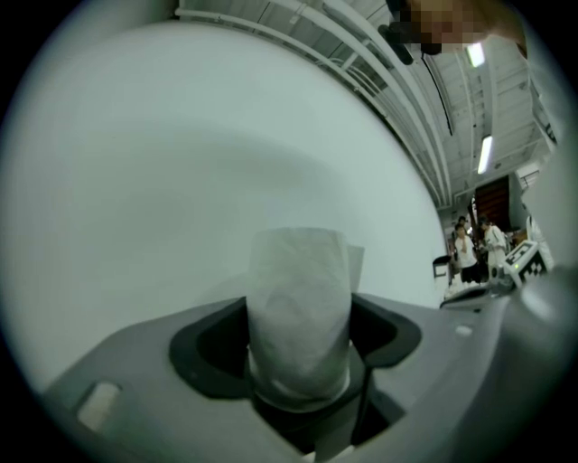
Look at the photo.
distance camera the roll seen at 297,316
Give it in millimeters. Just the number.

76

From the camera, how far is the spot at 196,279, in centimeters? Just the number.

11.1

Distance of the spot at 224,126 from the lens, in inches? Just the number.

6.5

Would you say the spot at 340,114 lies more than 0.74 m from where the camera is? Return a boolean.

False

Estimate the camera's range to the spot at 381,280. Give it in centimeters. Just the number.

28.6

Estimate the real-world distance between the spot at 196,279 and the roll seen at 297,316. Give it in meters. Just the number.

0.102

